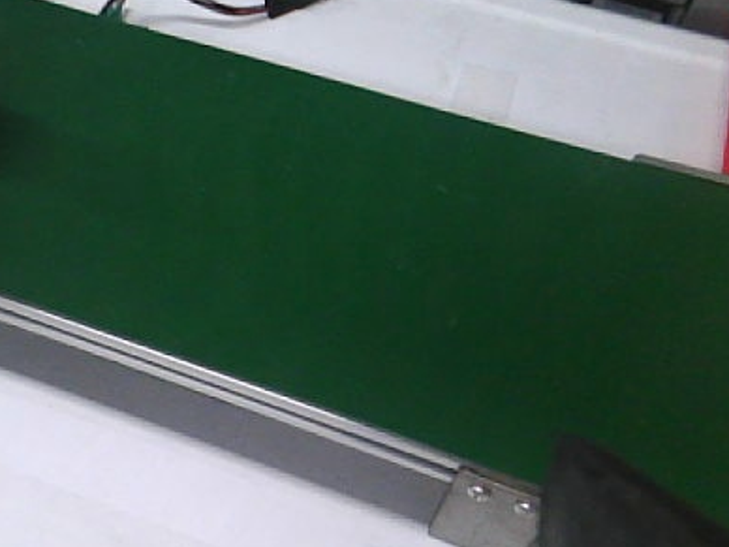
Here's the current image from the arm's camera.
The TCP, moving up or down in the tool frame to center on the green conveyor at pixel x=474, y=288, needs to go 5.7 centimeters down.
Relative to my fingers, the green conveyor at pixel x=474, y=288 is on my right.
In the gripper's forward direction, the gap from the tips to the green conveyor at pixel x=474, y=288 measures 22.1 centimeters.
